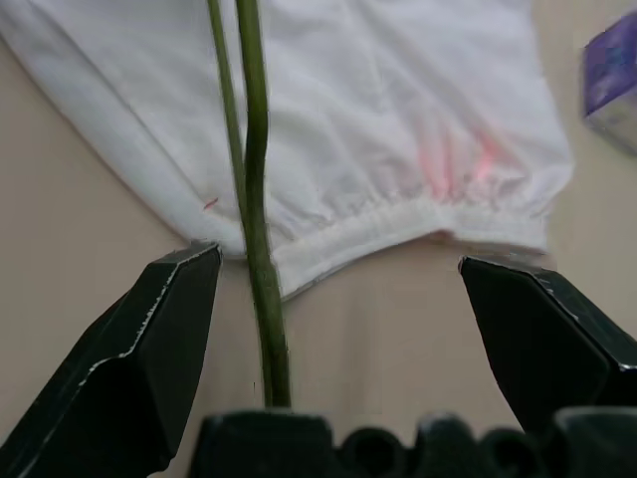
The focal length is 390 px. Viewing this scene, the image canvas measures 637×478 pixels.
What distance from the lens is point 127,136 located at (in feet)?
0.675

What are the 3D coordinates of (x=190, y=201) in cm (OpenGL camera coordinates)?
(-6.5, 1.8, -20.6)

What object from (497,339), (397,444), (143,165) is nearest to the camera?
(397,444)

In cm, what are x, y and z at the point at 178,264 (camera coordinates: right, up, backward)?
(-2.6, -0.5, -7.5)

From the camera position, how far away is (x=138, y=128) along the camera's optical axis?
8.18 inches

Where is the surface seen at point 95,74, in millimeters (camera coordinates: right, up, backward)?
(-117, 86, -210)

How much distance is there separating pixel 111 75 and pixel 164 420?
0.678ft

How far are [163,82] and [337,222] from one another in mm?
129

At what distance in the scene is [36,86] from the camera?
0.204m

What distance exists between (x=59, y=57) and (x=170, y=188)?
0.092 meters

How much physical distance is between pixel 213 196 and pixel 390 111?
0.530ft

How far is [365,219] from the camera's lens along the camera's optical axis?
0.816ft

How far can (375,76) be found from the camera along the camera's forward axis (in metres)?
0.308

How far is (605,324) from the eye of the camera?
62 mm

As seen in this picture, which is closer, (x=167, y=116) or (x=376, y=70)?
(x=167, y=116)

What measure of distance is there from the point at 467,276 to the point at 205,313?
0.064 meters

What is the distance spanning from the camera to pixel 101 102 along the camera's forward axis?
207 millimetres

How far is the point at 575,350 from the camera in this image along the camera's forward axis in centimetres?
6.2

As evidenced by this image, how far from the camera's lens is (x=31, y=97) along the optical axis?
201 mm

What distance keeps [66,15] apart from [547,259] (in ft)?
1.238

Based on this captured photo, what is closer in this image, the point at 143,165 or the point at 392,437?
the point at 392,437

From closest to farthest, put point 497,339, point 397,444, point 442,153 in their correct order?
1. point 397,444
2. point 497,339
3. point 442,153

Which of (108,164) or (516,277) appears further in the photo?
(108,164)
